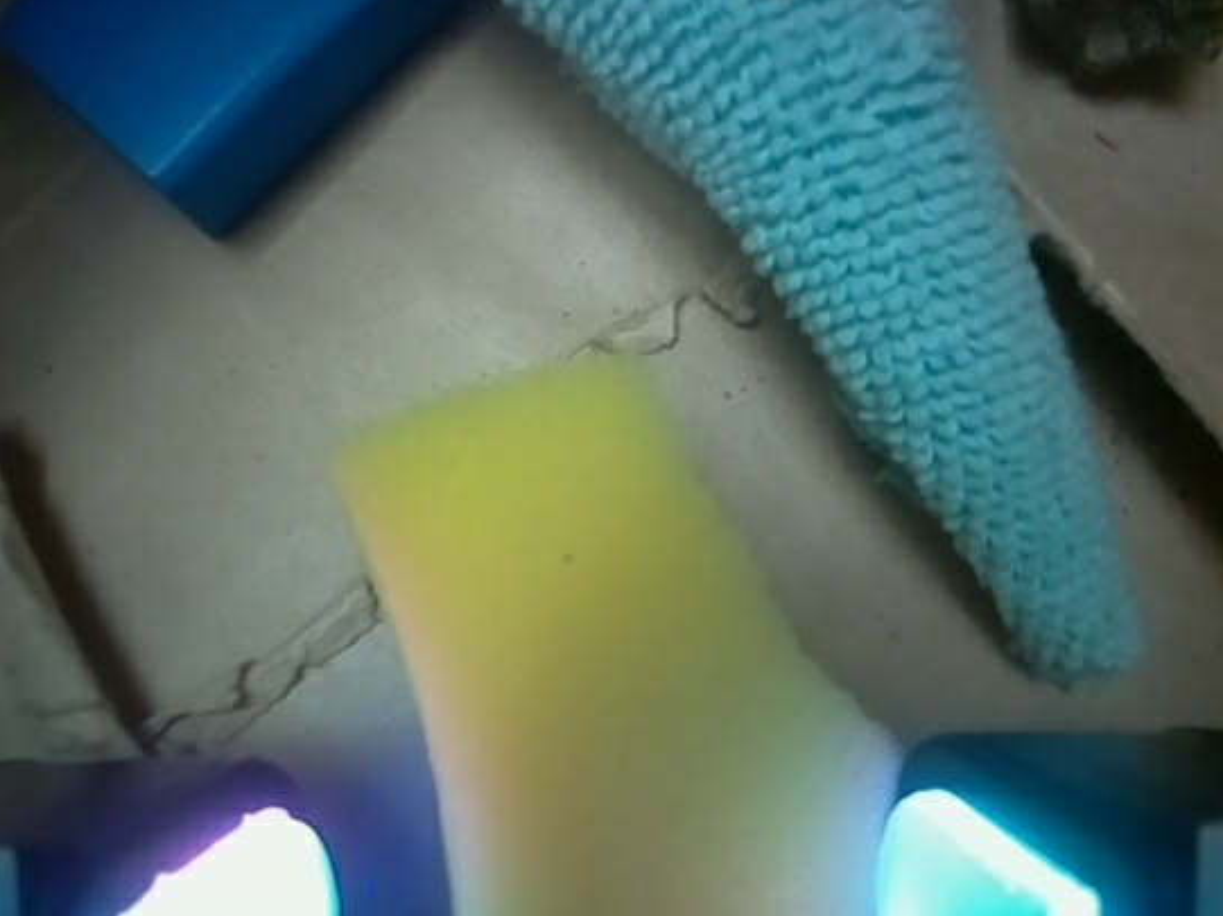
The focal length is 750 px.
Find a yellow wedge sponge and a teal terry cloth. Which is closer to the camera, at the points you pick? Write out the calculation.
Yellow wedge sponge: pixel (570, 695), depth: about 8.3 cm
Teal terry cloth: pixel (932, 268), depth: about 6.1 cm
Depths: 6.1 < 8.3
Closer to the camera: teal terry cloth
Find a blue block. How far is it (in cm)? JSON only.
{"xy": [209, 87], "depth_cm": 7.3}
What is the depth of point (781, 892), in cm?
8.0
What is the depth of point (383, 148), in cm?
8.9
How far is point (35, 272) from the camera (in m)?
0.085
